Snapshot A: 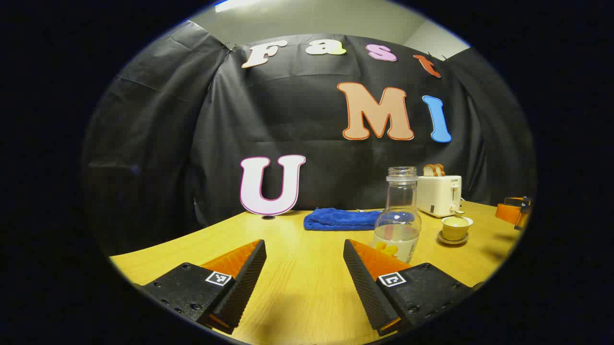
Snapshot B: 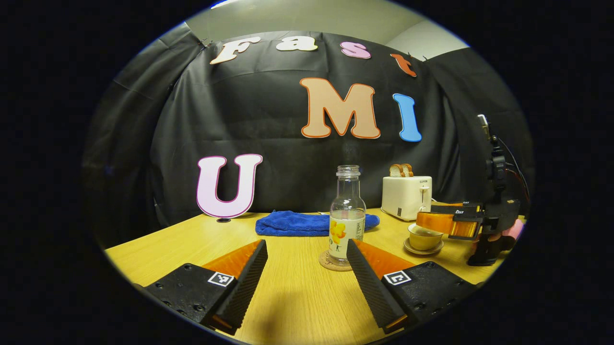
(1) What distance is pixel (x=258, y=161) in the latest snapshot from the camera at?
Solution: The camera is 56.5 centimeters from pixel (x=258, y=161) in the latest snapshot.
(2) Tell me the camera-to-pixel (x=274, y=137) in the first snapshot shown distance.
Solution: Estimated at 61.8 centimeters.
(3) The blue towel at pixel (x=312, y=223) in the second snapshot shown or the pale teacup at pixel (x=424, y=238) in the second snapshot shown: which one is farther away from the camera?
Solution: The blue towel is more distant.
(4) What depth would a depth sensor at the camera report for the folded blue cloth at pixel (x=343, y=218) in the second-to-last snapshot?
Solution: Close to 42.2 centimeters.
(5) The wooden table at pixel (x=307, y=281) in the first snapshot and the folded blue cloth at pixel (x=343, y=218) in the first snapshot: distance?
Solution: Just about 27.5 centimeters.
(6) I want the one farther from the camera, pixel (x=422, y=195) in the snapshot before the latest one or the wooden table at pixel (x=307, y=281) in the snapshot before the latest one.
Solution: Pixel (x=422, y=195) in the snapshot before the latest one, it's more distant.
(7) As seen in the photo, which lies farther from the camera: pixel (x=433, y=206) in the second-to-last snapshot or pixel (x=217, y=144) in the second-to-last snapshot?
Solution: That would be pixel (x=217, y=144) in the second-to-last snapshot.
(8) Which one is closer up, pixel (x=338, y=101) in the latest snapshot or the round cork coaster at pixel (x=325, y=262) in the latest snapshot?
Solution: I'd say the round cork coaster at pixel (x=325, y=262) in the latest snapshot.
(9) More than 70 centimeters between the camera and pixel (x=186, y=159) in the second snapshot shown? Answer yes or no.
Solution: no
